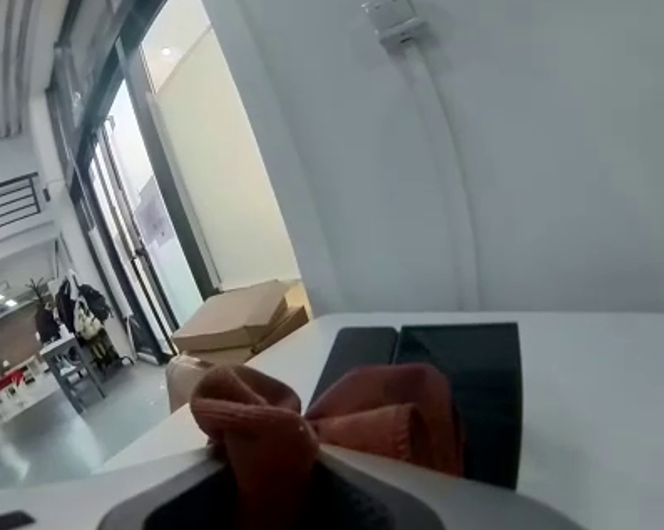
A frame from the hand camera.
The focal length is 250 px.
Of the cloth at pixel <276, 455> and the spot at <136, 377>, the camera is closer to the cloth at pixel <276, 455>.
From the camera's viewpoint, the closer of the spot at <273, 495> and the spot at <388, 174> is the spot at <273, 495>.
Of the spot at <71, 460> and the spot at <260, 323>, the camera is farther from the spot at <71, 460>.
